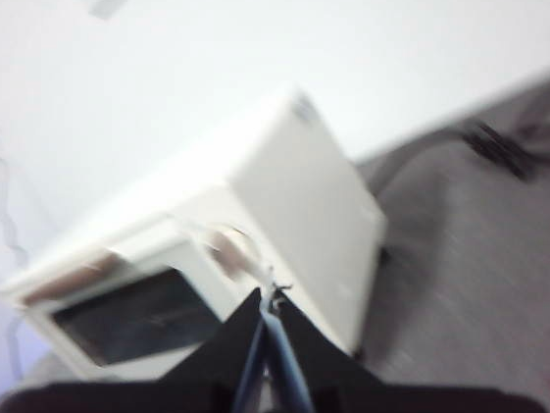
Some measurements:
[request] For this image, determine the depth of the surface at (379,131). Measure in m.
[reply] 0.787 m.
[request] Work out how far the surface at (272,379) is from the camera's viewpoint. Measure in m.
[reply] 0.111 m.
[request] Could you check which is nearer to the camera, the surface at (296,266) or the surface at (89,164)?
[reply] The surface at (296,266).
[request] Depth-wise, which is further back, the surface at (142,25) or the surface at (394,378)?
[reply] The surface at (142,25).
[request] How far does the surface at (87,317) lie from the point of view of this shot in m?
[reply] 0.447 m.
